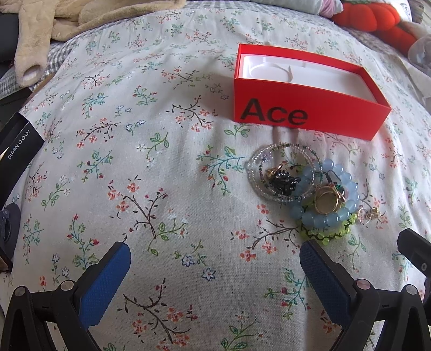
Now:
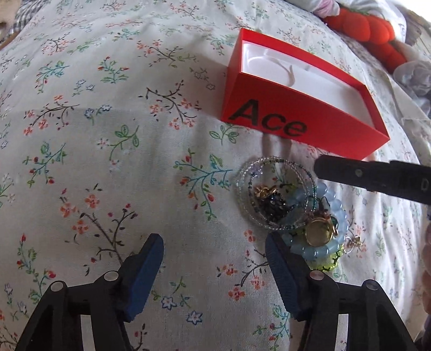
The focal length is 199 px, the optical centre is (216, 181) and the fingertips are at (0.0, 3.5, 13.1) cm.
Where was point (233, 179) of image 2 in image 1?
[246, 164]
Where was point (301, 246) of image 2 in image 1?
[310, 215]
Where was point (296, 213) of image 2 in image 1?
[305, 187]
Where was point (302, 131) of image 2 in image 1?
[304, 118]
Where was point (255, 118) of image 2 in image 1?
[261, 114]
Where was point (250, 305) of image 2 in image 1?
[261, 267]
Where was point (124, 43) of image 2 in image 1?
[150, 73]
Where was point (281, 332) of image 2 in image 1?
[295, 299]
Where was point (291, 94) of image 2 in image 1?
[285, 87]
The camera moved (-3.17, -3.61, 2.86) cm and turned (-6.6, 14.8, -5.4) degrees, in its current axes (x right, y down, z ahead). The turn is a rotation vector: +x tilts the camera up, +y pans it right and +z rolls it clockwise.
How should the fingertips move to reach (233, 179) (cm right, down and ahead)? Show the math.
Match in image 1: (246, 164)
Lens distortion: small
With the camera's turn undone = (246, 164) rotated by (6.6, -14.8, 5.4) degrees = (197, 141)
Disparity in y = 141 - 179 = -38 px
Pixels from centre = 141 - 181 = -40 px
Depth = (focal length * move down - pixels from centre * move ahead) / disparity = (199 * (-3.61) - (-40) * 2.86) / (-38) = (-718.39 - (-114.4)) / (-38) = -603.99 / (-38) = 15.9 cm
Right of the camera = (x - centre x) * depth / focal length = (233 - 216) * 15.9 / 199 = 1.4 cm
Down from the camera = (y - centre y) * depth / focal length = (179 - 181) * 15.9 / 199 = -0.2 cm
Offset = (right, down, depth) - fingertips = (1.4, -0.2, 15.9) - (0.0, 3.5, 13.1) = (1.4, -3.7, 2.8) cm
Is that point where the fingertips would close? no
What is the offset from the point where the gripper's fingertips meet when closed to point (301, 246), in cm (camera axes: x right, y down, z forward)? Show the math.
Match in image 1: (310, 215)
Lens distortion: noticeable, but triangulation still works here
With the camera's turn undone = (310, 215) rotated by (6.6, -14.8, 5.4) degrees = (250, 196)
Disparity in x = 250 - 301 = -51 px
Pixels from centre = 250 - 216 = 34 px
Depth = (focal length * move right - pixels from centre * move ahead) / disparity = (199 * (-3.17) - 34 * 2.86) / (-51) = (-630.83 - 97.24) / (-51) = -728.07 / (-51) = 14.3 cm
Right of the camera ~ 6.8 cm
Down from the camera ~ 5.1 cm
Offset = (right, down, depth) - fingertips = (6.8, 5.1, 14.3) - (0.0, 3.5, 13.1) = (6.8, 1.6, 1.2) cm
Is that point where the fingertips would close? no
